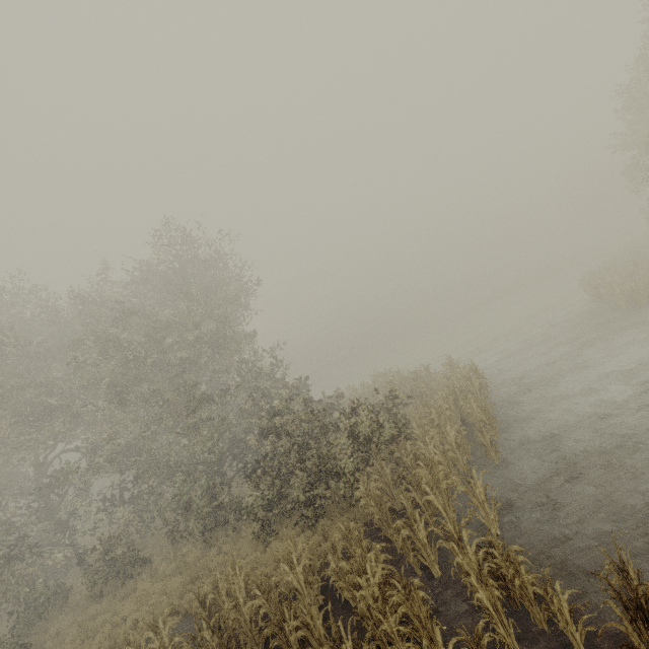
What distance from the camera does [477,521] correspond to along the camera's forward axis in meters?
8.77

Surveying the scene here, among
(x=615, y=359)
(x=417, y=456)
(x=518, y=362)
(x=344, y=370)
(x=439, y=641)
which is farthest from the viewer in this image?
(x=344, y=370)

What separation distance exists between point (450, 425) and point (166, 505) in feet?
46.8

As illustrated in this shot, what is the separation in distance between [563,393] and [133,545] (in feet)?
68.2

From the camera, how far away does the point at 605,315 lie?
2030cm

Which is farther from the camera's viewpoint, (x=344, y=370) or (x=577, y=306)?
(x=344, y=370)

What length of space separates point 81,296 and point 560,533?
22149mm

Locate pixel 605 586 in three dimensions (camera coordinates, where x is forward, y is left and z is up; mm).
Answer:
(5797, -5027, -4683)

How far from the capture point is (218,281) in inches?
770

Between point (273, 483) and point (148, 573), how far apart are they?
749 cm

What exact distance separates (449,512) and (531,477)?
2924 mm

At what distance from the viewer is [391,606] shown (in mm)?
6578

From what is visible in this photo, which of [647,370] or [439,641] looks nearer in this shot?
[439,641]

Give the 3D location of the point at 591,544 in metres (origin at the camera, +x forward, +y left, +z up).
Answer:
(6.68, -5.50, -4.52)

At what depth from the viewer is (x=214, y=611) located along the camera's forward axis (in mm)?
9203

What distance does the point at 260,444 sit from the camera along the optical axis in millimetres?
17938

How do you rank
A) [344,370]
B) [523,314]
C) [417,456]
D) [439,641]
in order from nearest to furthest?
[439,641] → [417,456] → [523,314] → [344,370]

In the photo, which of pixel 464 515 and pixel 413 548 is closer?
pixel 413 548

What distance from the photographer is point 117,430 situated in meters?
13.8

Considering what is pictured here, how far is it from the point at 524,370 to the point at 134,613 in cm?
2061

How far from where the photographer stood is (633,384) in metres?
11.6

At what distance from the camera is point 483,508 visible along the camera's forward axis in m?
8.03
